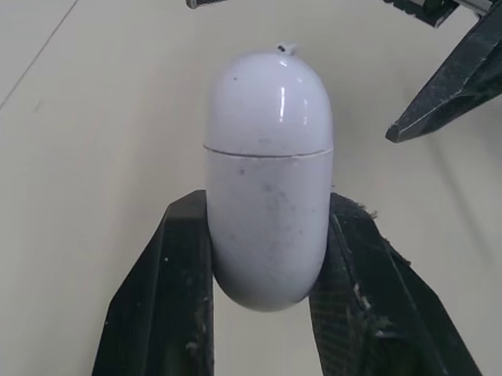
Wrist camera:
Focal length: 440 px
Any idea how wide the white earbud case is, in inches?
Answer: 0.8 in.
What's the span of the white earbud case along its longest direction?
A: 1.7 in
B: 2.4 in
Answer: A: 1.7 in
